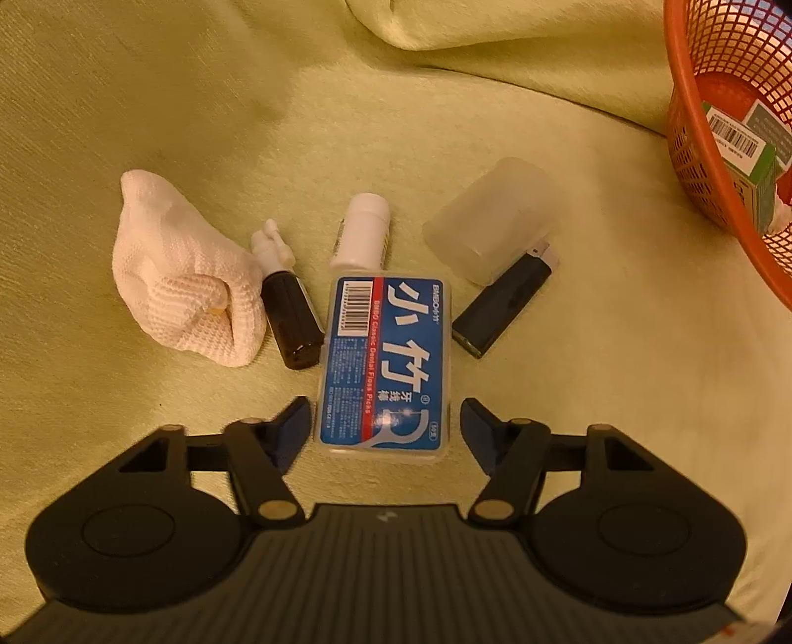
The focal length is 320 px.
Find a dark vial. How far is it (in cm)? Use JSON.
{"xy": [292, 319], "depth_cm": 13.5}
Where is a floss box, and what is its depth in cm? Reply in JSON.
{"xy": [383, 364], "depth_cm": 11.1}
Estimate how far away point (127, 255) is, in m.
0.100
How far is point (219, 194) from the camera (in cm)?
16.6
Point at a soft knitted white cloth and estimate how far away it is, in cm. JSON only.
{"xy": [182, 277], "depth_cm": 11.0}
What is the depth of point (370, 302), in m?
0.119
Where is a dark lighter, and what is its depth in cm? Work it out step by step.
Position in the image: (504, 302)
Endpoints: (491, 283), (522, 310)
Span in the image = √((522 - 491)² + (310 - 283)²) = 41 px
Actual span ≈ 2.1 cm
Distance = focal length · actual span / span in the image = 320 · 2.1 / 41 = 16.4 cm
